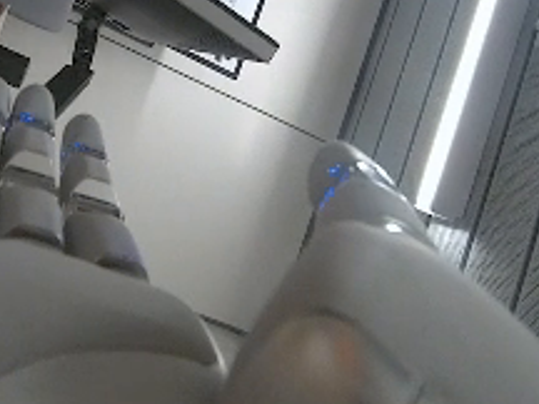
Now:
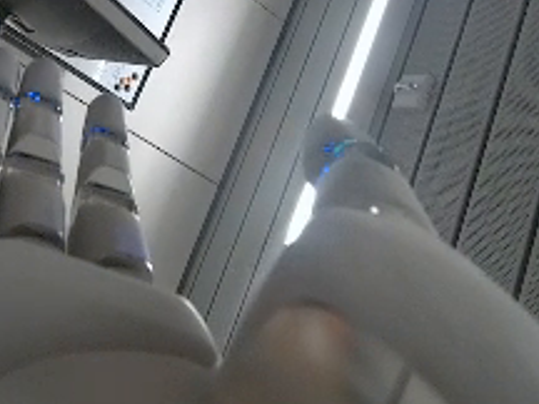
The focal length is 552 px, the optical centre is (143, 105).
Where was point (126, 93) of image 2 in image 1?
[228, 63]
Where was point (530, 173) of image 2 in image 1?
out of view
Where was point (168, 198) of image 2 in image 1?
[280, 158]
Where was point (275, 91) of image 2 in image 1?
[391, 40]
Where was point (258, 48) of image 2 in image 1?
out of view
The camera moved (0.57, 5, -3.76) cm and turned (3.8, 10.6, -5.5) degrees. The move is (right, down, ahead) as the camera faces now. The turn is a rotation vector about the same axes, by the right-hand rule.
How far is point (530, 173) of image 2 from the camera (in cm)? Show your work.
Same point in image 1: out of view, so can't triangulate
Depth by eye ~ 147.9 cm
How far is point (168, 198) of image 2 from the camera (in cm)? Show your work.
Same point in image 1: (280, 158)
Lens distortion: small, but non-square pixels can throw off triangulation
Depth by eye ~ 254.2 cm
